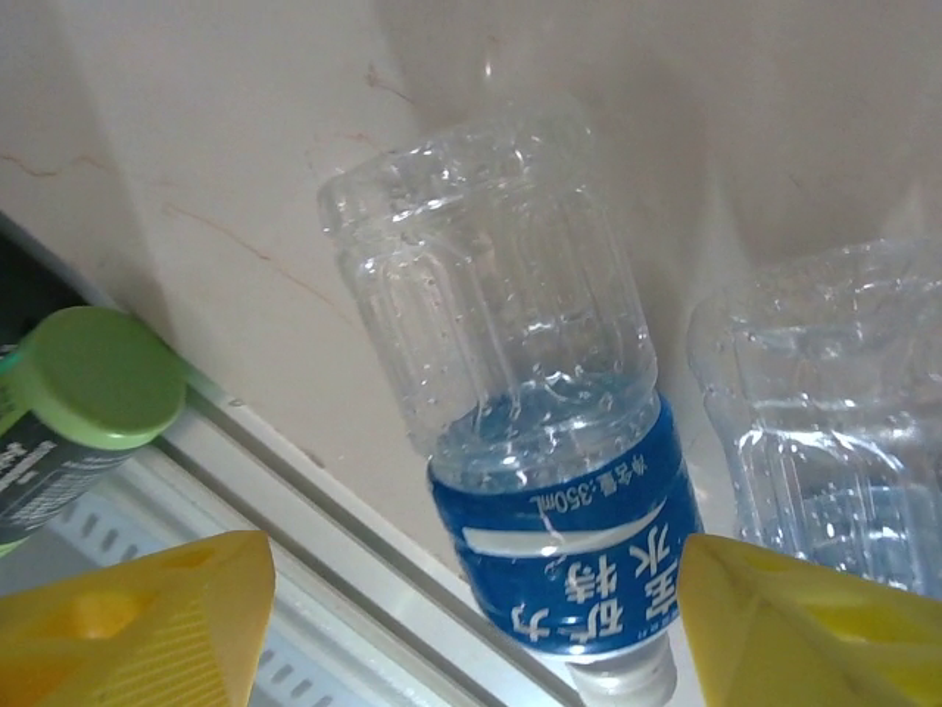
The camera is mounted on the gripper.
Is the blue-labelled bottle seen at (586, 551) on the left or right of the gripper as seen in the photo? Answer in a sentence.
The blue-labelled bottle seen at (586, 551) lies to the gripper's right.
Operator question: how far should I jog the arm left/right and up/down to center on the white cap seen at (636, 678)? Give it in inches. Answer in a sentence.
To center the white cap seen at (636, 678) on the tool axis, the gripper moves 1.7 in right and 2.9 in down.
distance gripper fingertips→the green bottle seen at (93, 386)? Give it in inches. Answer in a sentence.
The gap from the gripper tips to the green bottle seen at (93, 386) is around 5.7 in.
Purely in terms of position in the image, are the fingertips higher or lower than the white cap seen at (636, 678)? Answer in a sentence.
In the image, the fingertips appear higher than the white cap seen at (636, 678).
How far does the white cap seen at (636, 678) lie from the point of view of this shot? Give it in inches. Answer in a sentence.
The depth at the white cap seen at (636, 678) is 6.0 in.
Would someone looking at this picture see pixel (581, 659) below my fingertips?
Yes.
